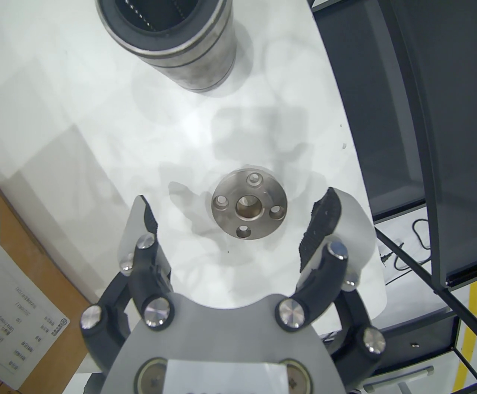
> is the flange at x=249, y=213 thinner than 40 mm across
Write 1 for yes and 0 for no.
0
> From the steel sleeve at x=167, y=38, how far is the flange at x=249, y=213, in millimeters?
112
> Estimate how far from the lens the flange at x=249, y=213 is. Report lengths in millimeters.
138
